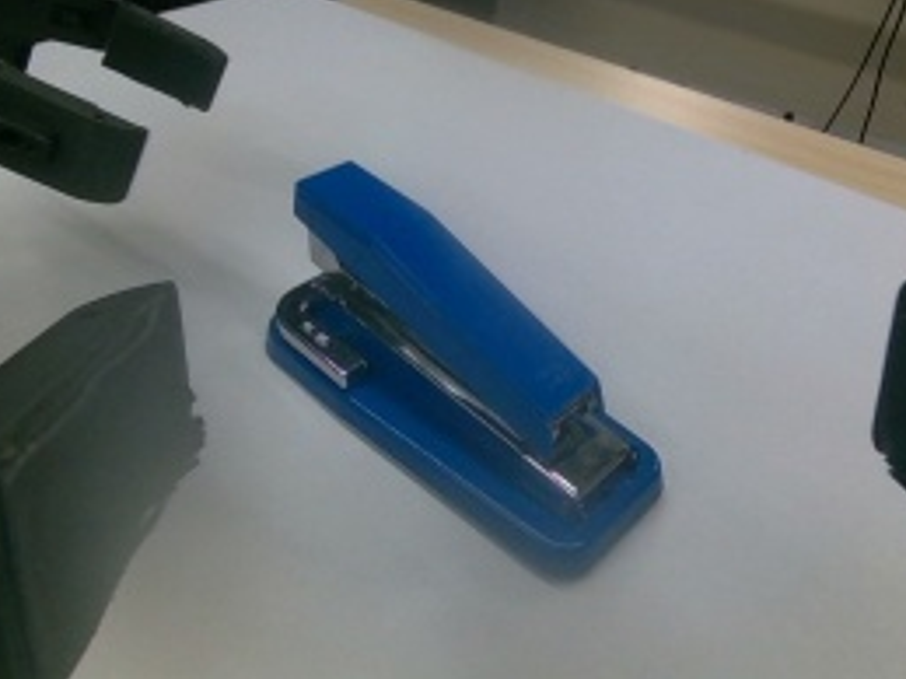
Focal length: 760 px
depth of the stapler at x=407, y=337: 0.229 m.
the stapler at x=407, y=337 aperture needed: 0.059 m.
the stapler at x=407, y=337 len: 0.127 m.
